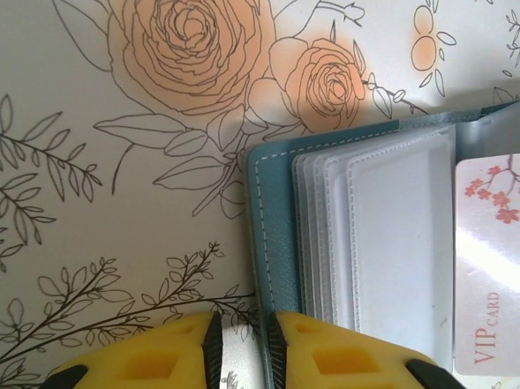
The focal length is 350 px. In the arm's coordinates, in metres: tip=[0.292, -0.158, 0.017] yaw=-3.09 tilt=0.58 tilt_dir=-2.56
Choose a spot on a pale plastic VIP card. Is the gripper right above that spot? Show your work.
Pale plastic VIP card: at (487, 182)
Going straight down, the gripper lands at: (239, 318)
Offset right in the picture: about 0.076 m
Offset up in the picture: about 0.035 m
Picture right, in the arm's axes = (cos(yaw), sin(yaw)) = (cos(-3.09), sin(-3.09)) = (-0.999, -0.052)
Picture up, in the arm's axes = (-sin(yaw), cos(yaw)) = (0.052, -0.999)
Move = offset right * picture right + offset up * picture up = 0.076 * (-0.999, -0.052) + 0.035 * (0.052, -0.999) = (-0.074, -0.039) m
Goal = tip + move = (0.292, -0.158) + (-0.074, -0.039) = (0.218, -0.197) m
Distance to move = sqrt((-0.074)^2 + (-0.039)^2) = 0.084 m
Lined up (within 0.02 m)? 0.084 >= 0.02, so no
